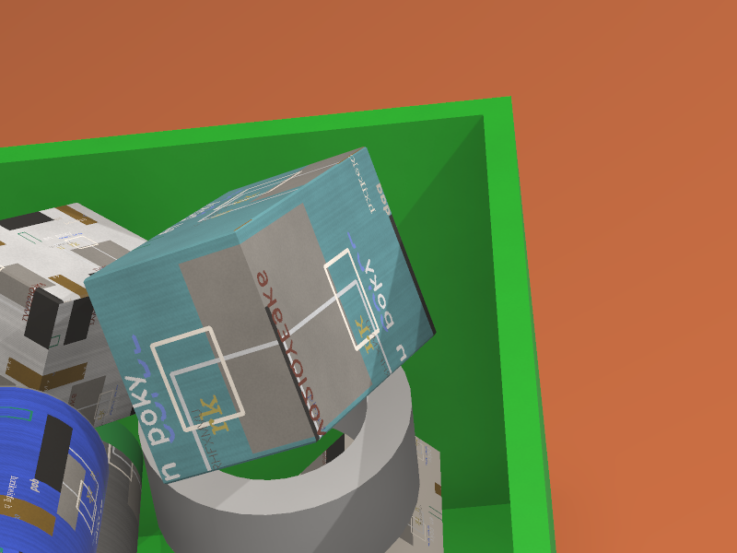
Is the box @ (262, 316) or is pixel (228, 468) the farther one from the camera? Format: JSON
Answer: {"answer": "pixel (228, 468)"}
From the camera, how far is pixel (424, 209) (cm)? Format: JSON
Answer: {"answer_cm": 109.0}
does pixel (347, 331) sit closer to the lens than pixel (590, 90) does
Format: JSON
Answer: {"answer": true}
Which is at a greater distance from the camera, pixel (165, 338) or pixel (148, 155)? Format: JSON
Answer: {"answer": "pixel (148, 155)"}
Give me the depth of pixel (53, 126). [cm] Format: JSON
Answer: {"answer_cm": 151.5}
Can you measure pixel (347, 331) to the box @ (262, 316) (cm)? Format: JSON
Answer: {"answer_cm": 6.2}
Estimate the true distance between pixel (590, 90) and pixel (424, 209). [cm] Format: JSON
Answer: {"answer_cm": 40.9}
